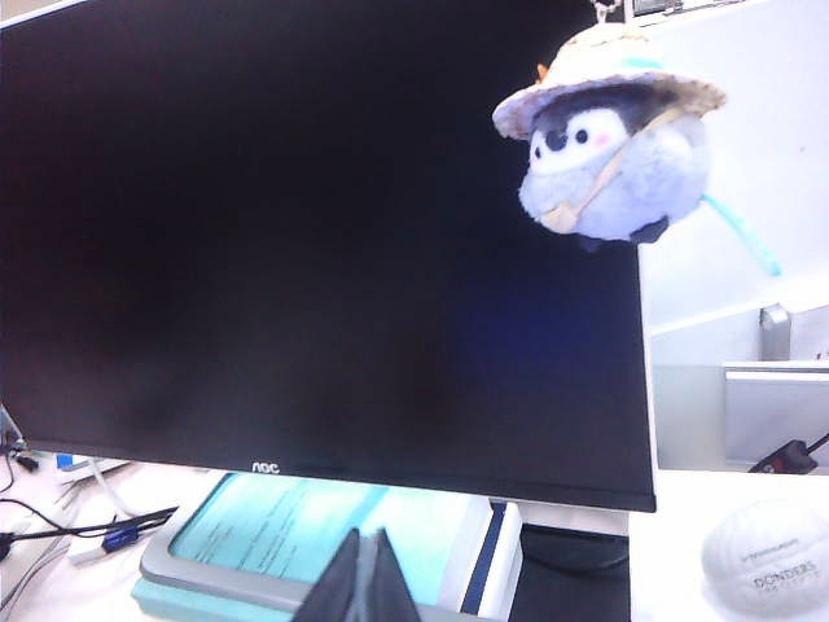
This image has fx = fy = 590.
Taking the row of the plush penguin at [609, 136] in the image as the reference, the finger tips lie below it.
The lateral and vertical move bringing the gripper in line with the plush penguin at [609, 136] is 6.3 cm to the right and 3.2 cm up.
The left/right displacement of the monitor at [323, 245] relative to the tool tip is 4.8 cm to the left.
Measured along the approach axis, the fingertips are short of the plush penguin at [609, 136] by 12.0 cm.
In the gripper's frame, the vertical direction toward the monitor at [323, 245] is down.
